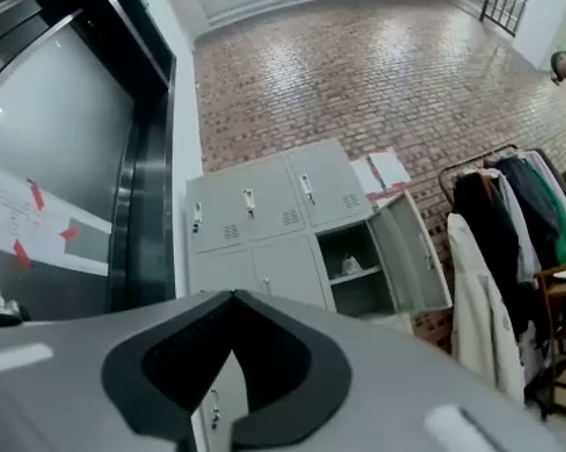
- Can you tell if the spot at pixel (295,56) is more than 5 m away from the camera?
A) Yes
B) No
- B) No
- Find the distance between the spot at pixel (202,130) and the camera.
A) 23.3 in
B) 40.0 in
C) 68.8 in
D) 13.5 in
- C) 68.8 in
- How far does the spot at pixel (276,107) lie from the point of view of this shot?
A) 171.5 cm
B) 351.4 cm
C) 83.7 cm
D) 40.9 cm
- A) 171.5 cm
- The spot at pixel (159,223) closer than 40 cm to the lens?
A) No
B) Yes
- A) No
